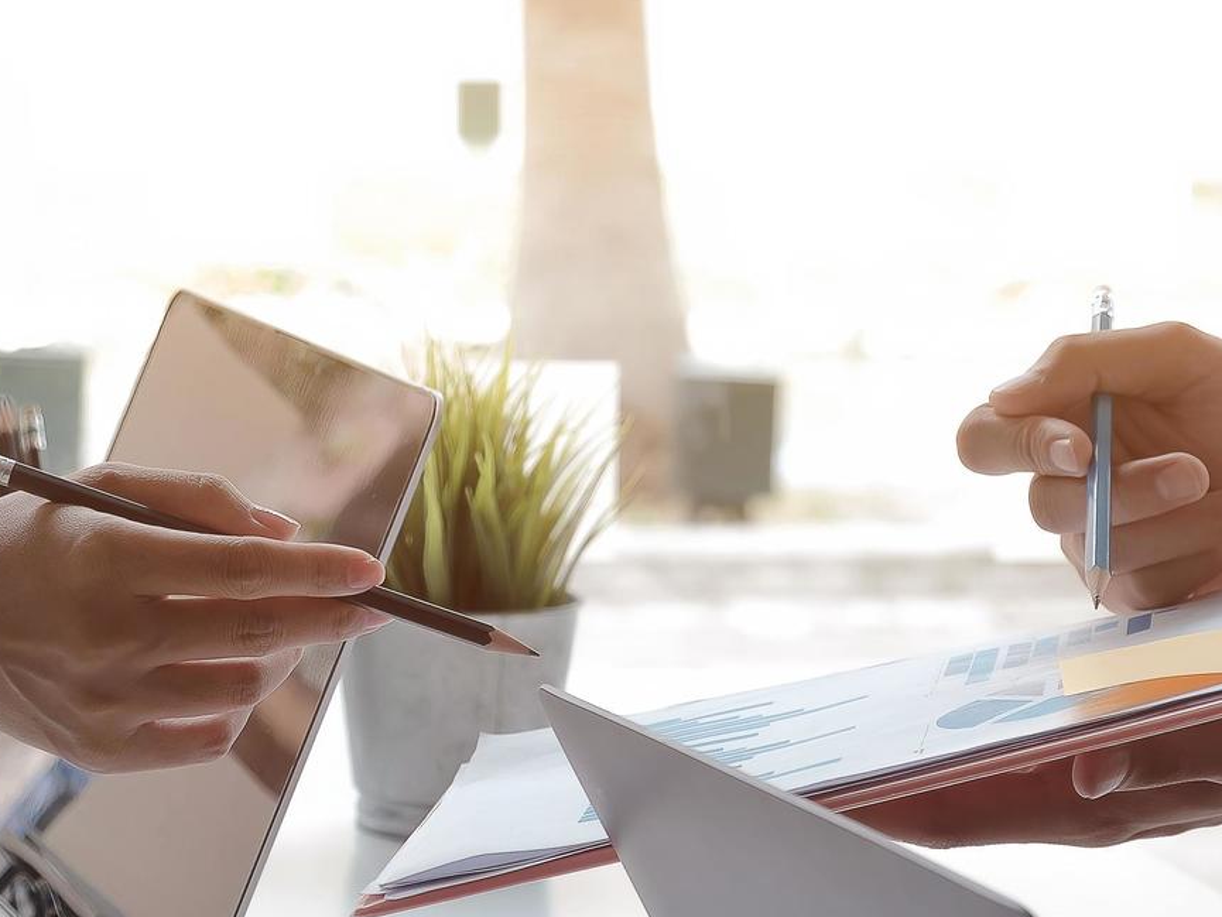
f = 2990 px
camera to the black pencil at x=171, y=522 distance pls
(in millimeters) 867 millimeters
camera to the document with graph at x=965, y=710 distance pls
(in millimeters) 781 millimeters
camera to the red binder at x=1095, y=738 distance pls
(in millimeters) 710 millimeters
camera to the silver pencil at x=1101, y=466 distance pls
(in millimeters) 950 millimeters
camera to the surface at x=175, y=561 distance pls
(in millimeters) 835 millimeters
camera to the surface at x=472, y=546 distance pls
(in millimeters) 1308 millimeters
